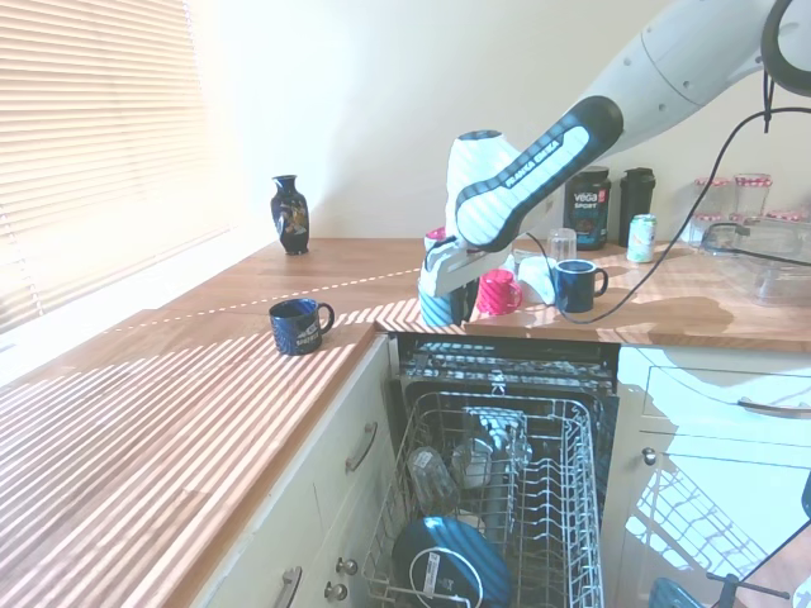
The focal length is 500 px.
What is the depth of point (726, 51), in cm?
48.6
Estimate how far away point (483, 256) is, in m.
0.884
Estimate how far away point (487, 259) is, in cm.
89.5
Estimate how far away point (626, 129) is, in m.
0.556
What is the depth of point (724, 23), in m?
0.474
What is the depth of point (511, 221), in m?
0.652
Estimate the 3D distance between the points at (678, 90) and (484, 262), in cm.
42.1
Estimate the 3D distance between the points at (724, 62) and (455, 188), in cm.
37.3
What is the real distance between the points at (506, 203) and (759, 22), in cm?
29.8
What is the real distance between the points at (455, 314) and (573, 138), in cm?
43.6
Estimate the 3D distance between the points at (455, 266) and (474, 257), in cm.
4.7
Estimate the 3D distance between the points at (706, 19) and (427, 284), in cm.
49.1
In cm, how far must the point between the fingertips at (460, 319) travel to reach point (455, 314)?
2.0
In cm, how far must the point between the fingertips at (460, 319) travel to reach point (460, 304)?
5.4
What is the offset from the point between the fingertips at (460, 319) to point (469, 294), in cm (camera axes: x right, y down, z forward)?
1.2, -4.7, -3.9
